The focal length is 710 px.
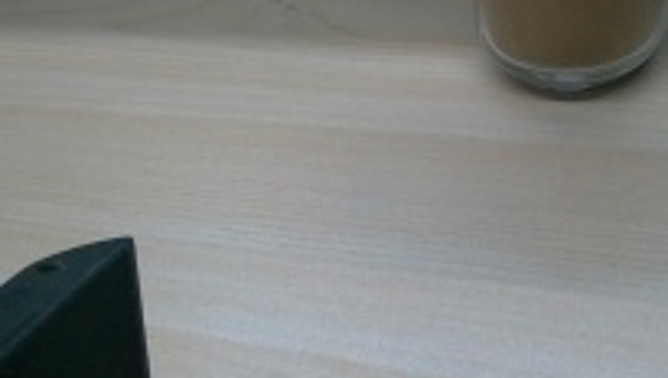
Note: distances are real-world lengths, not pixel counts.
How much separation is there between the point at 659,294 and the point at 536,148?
0.057 m

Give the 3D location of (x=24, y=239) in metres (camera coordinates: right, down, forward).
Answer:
(-0.088, 0.015, 0.216)

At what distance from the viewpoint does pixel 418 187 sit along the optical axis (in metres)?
0.194

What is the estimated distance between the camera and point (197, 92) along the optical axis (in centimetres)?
24.9

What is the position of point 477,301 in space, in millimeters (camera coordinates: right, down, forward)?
(34, 27, 164)

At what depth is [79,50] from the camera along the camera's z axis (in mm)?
287

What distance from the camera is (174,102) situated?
0.813 ft

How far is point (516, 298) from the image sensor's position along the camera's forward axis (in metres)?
0.162

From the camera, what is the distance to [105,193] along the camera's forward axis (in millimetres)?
222

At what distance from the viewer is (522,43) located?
201mm

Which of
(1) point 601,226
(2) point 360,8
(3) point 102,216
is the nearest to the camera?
(1) point 601,226

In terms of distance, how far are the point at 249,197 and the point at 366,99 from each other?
5.0cm

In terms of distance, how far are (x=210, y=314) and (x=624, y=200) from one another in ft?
0.356

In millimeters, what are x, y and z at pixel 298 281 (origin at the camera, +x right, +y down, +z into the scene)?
(-8, 24, 181)

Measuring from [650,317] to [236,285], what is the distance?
101 mm

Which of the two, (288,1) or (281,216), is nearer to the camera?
(281,216)

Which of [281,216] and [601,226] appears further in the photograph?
[281,216]

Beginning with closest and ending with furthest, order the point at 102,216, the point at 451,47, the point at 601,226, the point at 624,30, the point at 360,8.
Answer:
the point at 601,226 < the point at 624,30 < the point at 102,216 < the point at 451,47 < the point at 360,8

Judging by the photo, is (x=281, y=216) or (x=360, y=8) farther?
(x=360, y=8)

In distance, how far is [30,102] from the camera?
0.267m

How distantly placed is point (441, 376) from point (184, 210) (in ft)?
0.307

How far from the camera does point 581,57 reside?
0.196 metres

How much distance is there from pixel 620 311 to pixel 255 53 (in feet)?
0.521
